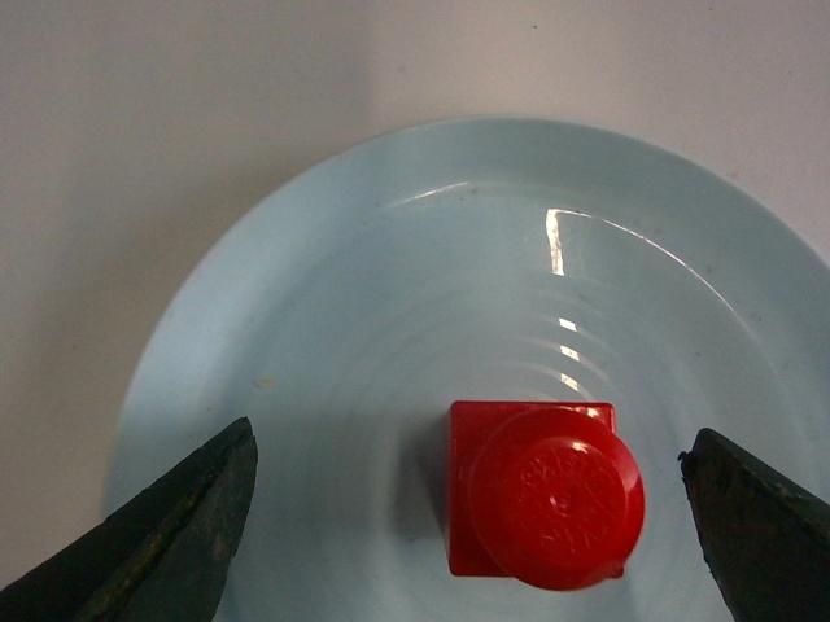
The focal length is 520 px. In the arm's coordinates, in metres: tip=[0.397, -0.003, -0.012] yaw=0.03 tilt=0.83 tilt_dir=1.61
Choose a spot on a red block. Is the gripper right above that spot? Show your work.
Red block: at (545, 499)
Going straight down, the gripper lands at: (470, 437)
Error right in the picture ≈ 0.009 m
Error up in the picture ≈ -0.010 m
Picture right, in the arm's axes = (cos(yaw), sin(yaw)) = (cos(0.03), sin(0.03)) = (1.000, 0.030)
Picture up, in the arm's axes = (-sin(yaw), cos(yaw)) = (-0.030, 1.000)
Move = error right × picture right + error up × picture up = 0.009 × (1.000, 0.030) + (-0.010) × (-0.030, 1.000) = (0.009, -0.010) m
Target = tip + move = (0.397, -0.003) + (0.009, -0.010) = (0.406, -0.013) m
Distance to move = √(0.009² + (-0.010)²) = 0.013 m
Lined up (within 0.02 m)? 0.013 < 0.02, so yes
